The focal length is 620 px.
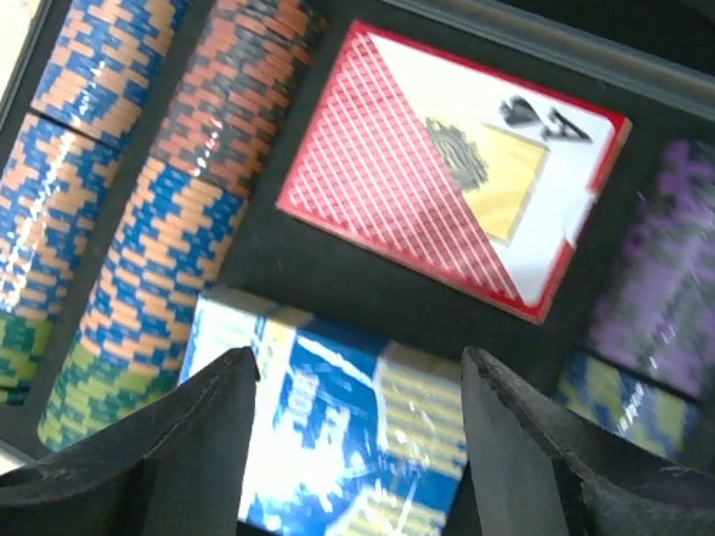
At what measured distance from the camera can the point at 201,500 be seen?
0.095 meters

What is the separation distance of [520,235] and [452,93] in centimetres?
4.8

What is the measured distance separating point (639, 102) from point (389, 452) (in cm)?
13.1

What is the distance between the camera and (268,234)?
0.212 metres

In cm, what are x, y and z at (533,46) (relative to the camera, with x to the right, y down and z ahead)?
(5.6, -7.0, 19.7)

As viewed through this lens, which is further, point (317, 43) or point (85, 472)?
point (317, 43)

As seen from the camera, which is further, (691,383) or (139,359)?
(139,359)

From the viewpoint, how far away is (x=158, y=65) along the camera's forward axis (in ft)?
0.728

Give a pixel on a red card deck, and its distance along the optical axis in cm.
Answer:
(446,164), 19.1 cm

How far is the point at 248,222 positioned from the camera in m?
0.214

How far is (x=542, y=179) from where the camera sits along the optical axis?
0.609 ft

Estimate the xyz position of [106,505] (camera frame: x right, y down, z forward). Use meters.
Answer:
(-0.025, 0.023, 0.061)

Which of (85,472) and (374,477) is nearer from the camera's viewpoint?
(85,472)

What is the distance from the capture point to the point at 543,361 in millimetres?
191

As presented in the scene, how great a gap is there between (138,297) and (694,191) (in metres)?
0.170

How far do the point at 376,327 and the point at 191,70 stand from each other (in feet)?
0.339

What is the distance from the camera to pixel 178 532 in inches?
3.27

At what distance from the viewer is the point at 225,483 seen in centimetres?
11.2
